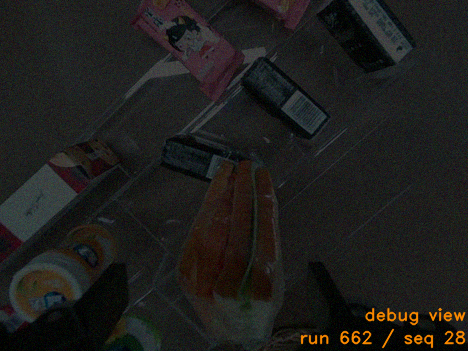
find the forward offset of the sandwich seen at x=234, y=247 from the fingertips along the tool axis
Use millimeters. 8
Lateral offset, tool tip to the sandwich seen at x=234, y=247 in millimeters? 7 to the right
